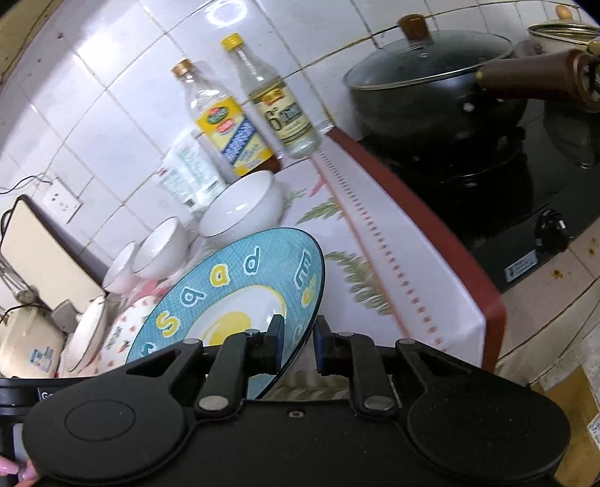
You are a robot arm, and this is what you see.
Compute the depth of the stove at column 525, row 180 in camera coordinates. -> Somewhere near 26.1 centimeters.
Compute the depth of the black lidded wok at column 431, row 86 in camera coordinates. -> Somewhere near 20.9 centimeters.
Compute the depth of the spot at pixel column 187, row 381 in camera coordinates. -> Somewhere near 7.3 centimeters.
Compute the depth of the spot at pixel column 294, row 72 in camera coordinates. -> Somewhere near 41.7 centimeters.
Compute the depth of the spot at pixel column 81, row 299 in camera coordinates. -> Somewhere near 59.0 centimeters.
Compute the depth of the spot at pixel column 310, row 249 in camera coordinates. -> Somewhere near 19.0 centimeters.
